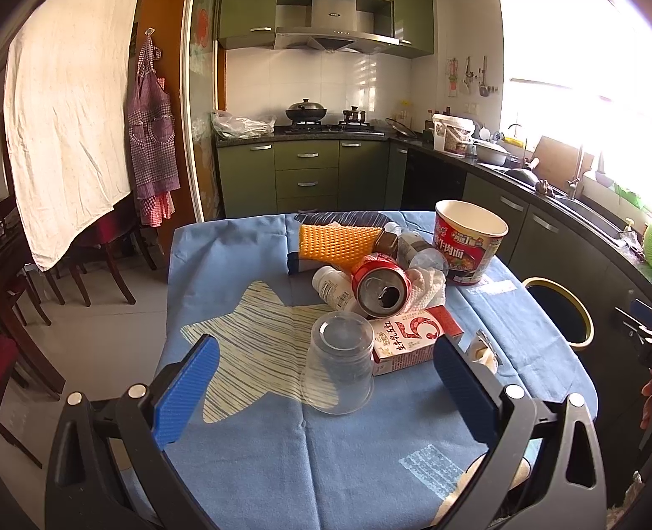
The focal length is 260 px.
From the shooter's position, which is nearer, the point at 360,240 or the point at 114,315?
the point at 360,240

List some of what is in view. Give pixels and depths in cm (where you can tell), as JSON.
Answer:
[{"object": "blue tablecloth", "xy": [252, 452], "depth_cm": 18.5}, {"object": "overturned clear plastic cup", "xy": [339, 364]}, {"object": "milk carton", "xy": [412, 341], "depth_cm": 26.0}]

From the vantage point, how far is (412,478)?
0.162 meters

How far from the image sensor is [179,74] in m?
0.809

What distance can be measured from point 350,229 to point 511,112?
179.5 cm

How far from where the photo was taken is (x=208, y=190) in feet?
4.845

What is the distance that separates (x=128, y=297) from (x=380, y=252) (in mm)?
1640

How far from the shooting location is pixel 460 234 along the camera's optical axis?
1.137ft

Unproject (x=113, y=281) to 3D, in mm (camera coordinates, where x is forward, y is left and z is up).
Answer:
(1481, 1633, -127)

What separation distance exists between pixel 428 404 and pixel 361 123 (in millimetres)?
2157

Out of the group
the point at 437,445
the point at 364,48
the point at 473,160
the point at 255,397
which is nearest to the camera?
the point at 437,445

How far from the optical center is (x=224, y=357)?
276 millimetres

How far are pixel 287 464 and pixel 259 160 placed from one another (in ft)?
5.999

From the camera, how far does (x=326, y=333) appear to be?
0.694 ft

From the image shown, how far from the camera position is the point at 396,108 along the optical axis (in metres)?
2.141

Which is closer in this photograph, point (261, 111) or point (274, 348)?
point (274, 348)

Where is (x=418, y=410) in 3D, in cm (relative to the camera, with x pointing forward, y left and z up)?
(22.4, -9.6, -15.0)

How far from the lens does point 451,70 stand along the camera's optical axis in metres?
1.501
